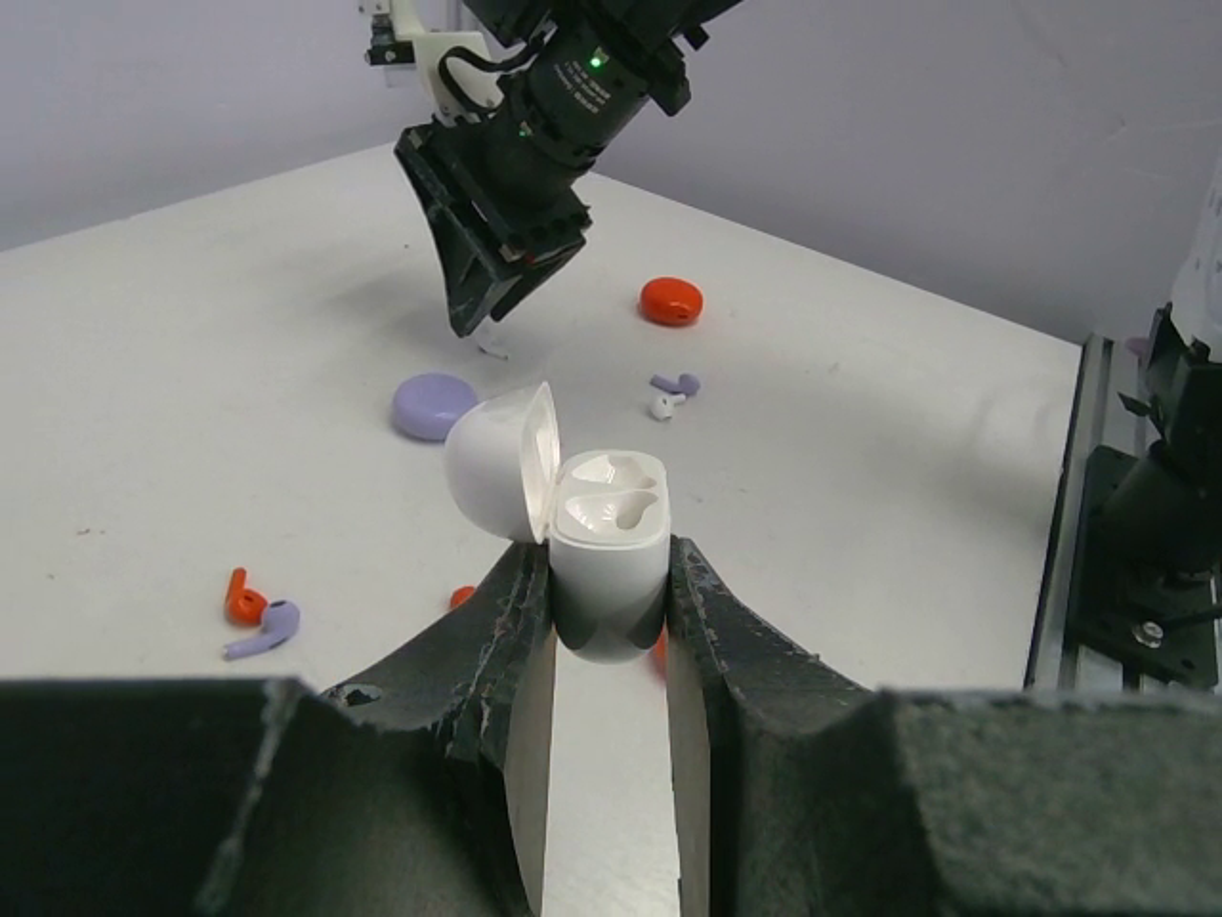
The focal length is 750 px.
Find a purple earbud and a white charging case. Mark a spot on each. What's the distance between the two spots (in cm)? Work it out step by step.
Purple earbud: at (281, 616), depth: about 32.0 cm
White charging case: at (600, 507), depth: about 12.9 cm
Gap in the image plane: about 15.1 cm
Depth gap = 32.0 - 12.9 = 19.1 cm
Total distance = sqrt(gap in the image plane^2 + depth gap^2) = sqrt(15.1^2 + 19.1^2) = 24.3 cm
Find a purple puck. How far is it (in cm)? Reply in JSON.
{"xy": [430, 402], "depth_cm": 43.2}
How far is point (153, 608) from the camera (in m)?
0.323
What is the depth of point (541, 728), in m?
0.111
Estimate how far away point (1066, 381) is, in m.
0.597
